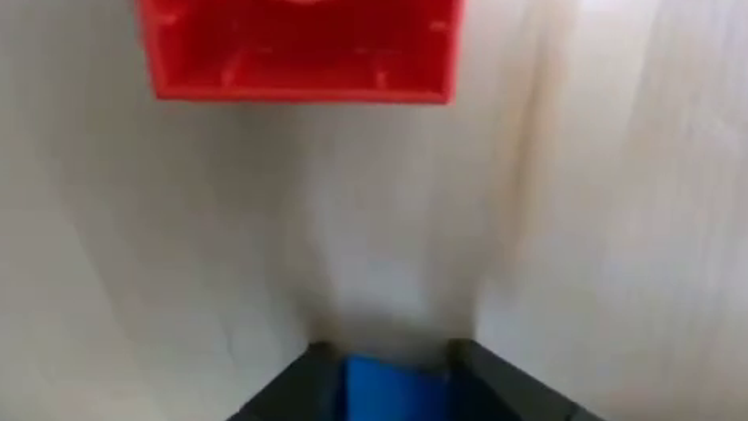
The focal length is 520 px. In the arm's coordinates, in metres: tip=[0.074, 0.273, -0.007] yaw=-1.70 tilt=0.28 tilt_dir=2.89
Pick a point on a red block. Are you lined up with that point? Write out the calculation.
Red block: pixel (343, 42)
Spot straight below the gripper: (394, 359)
Error right in the image: about -0.009 m
Error up in the image: about 0.064 m
Image right, in the arm's axes = (cos(yaw), sin(yaw)) = (cos(-1.70), sin(-1.70)) = (-0.129, -0.992)
Image up, in the arm's axes = (-sin(yaw), cos(yaw)) = (0.992, -0.129)
Move = error right * image right + error up * image up = -0.009 * (-0.129, -0.992) + 0.064 * (0.992, -0.129) = (0.065, 0.001) m
New position = tip + move = (0.074, 0.273) + (0.065, 0.001) = (0.139, 0.274) m
Distance to move = sqrt(0.065^2 + 0.001^2) = 0.065 m
Lined up (within 0.02 m)? 0.065 >= 0.02, so no
